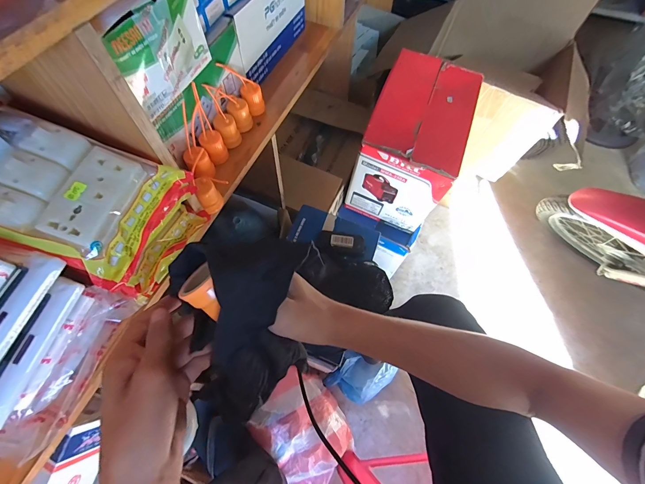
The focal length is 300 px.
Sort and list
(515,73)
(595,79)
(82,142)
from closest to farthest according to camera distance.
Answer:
(82,142), (515,73), (595,79)

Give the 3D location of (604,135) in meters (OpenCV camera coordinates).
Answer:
(1.437, -0.545, 1.506)

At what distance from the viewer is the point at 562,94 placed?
939mm

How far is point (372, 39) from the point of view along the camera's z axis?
4.100ft

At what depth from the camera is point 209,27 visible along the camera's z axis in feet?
1.50

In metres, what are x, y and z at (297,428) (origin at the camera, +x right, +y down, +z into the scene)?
(-0.058, 0.443, 0.703)

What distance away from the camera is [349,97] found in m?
1.03

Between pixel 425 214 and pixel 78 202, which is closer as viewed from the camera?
pixel 78 202

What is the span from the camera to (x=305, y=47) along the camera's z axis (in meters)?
0.69

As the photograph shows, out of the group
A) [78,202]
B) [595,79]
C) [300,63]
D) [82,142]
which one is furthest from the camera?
[595,79]

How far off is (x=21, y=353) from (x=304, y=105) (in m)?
0.94

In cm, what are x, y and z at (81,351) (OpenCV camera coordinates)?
(-29.6, 13.4, 36.2)

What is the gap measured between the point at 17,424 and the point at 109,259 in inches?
7.80

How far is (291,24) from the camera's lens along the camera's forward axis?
0.67 meters

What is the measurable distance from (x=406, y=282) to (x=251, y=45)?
90.9 centimetres

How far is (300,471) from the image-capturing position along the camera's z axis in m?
0.70

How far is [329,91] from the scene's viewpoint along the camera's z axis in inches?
39.50

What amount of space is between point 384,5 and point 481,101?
2.097ft

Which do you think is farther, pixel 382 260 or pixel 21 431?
pixel 382 260

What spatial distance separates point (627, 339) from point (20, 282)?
5.318 feet

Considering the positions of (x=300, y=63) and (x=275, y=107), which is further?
(x=300, y=63)

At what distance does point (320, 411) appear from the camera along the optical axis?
2.412 ft

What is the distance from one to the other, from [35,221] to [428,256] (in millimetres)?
1155
